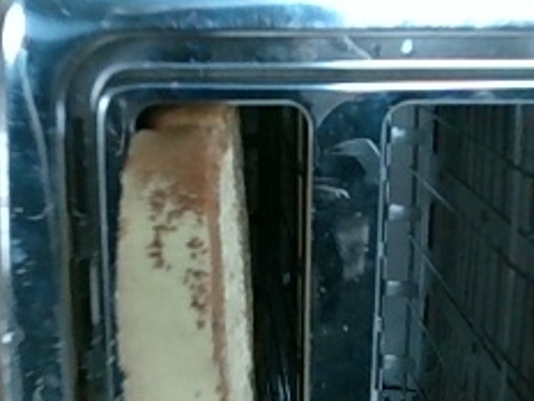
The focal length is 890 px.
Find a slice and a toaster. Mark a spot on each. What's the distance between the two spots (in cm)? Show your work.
Slice: pixel (185, 328), depth ≈ 16.0 cm
Toaster: pixel (440, 21), depth ≈ 17.5 cm
Gap across the image ≈ 7.6 cm
Depth gap = 17.5 − 16.0 = 1.5 cm
Straight-line distance = √(gap across the image² + depth gap²) = √(7.6² + 1.5²) = 7.7 cm
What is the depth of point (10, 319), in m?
0.194
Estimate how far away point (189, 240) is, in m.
0.157
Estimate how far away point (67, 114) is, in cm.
18.1
